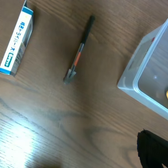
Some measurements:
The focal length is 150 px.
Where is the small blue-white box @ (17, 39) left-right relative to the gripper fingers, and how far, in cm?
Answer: From here, 8.9 cm left.
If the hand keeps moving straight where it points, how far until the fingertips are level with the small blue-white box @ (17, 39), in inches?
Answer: About 8.8 in.
